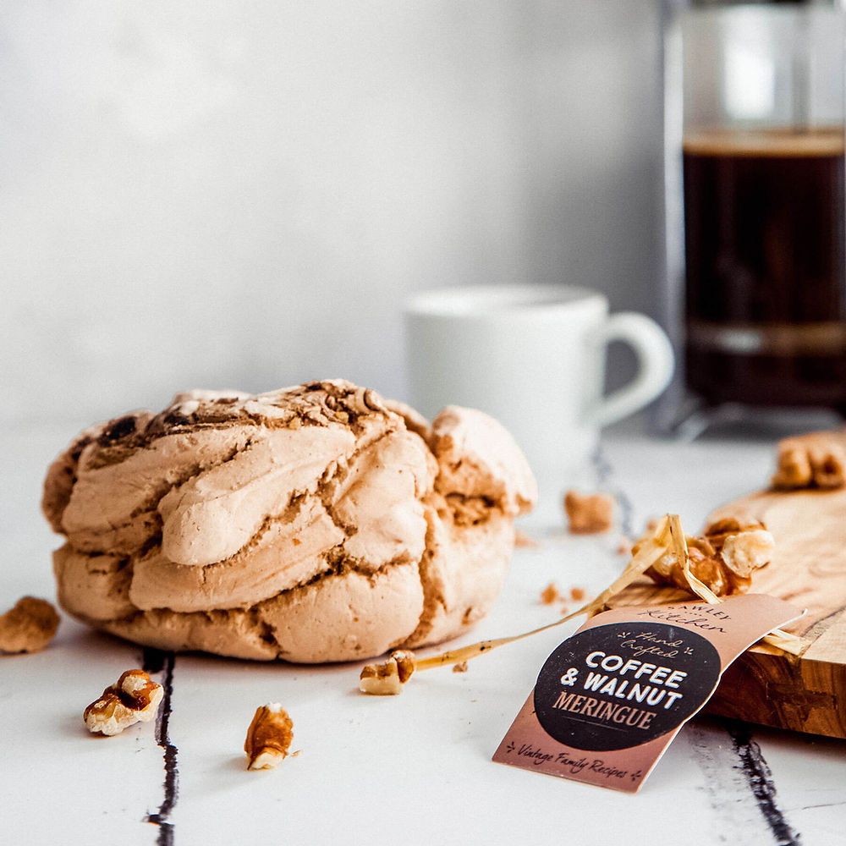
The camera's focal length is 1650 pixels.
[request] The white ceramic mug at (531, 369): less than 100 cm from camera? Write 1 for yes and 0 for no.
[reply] 1
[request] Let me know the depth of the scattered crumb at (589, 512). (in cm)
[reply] 54.4 cm
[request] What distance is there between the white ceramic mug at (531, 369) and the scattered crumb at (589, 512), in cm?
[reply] 6.6 cm
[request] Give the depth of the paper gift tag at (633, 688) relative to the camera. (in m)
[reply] 0.384 m
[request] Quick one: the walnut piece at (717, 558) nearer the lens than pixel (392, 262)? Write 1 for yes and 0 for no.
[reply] 1
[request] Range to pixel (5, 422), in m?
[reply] 0.663 m
